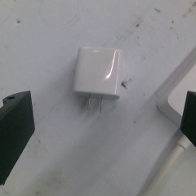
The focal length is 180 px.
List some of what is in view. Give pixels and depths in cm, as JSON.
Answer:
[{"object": "white charger", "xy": [98, 73], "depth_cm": 16.8}]

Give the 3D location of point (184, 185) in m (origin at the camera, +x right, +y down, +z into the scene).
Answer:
(0.083, 0.084, 0.173)

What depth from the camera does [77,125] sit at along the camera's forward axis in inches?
7.40

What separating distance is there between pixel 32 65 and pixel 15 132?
0.452 ft

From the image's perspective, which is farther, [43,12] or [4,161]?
[43,12]

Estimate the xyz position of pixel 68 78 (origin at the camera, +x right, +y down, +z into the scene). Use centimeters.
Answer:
(-3.3, -2.2, 20.0)

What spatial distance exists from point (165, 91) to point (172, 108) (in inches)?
1.41

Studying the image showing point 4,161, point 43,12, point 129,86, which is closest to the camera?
point 4,161

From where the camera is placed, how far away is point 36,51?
0.683 feet

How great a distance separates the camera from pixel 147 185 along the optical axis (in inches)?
6.84

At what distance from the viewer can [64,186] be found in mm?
175

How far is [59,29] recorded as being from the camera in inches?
8.43

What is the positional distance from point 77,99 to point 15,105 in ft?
0.37

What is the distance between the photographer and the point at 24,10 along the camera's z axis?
0.728 feet

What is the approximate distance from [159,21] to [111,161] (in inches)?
6.83

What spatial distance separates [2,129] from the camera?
0.237 ft

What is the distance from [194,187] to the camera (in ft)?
0.57

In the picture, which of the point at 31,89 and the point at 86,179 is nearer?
the point at 86,179
